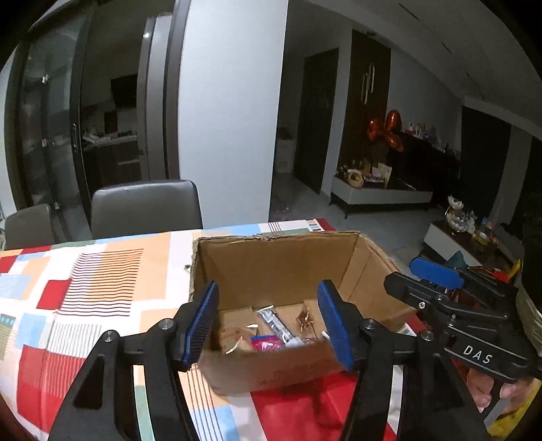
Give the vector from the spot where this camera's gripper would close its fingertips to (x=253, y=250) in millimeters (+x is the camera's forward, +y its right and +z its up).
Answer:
(131, -19, 9)

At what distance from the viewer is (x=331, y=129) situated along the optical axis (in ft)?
7.702

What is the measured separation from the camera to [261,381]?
0.179m

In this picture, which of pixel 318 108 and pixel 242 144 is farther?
pixel 318 108

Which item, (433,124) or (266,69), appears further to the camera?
(433,124)

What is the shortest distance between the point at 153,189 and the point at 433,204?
13.655 ft

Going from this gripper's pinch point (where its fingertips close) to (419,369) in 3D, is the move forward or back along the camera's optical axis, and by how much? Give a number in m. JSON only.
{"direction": "back", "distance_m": 0.086}

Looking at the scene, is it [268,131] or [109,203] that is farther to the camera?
[268,131]

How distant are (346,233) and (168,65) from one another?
1232mm

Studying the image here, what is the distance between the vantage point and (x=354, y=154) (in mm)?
2301

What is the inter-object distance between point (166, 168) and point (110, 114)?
9.075 ft

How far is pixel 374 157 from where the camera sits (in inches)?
91.45

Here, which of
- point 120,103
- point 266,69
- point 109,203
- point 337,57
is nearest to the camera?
point 109,203

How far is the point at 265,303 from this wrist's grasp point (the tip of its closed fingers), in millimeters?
209

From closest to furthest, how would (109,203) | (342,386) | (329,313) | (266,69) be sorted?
1. (329,313)
2. (342,386)
3. (109,203)
4. (266,69)

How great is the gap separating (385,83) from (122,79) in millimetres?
3738

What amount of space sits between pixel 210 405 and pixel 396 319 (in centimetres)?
24.5

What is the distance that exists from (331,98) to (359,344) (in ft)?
9.410

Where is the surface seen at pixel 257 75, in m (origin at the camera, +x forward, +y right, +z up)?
(0.970, -0.062, 0.903)

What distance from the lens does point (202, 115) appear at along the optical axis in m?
1.014

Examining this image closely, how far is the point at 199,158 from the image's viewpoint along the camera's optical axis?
3.762ft

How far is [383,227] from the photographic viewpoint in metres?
2.214

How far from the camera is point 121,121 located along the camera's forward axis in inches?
96.48

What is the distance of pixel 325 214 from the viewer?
2334 mm

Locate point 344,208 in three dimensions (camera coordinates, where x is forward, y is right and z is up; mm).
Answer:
(2394, 915, 267)

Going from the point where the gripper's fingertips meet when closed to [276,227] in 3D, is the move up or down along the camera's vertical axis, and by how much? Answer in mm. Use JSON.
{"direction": "up", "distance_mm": 44}

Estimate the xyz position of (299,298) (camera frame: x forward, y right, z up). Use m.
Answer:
(0.336, 0.053, -0.114)
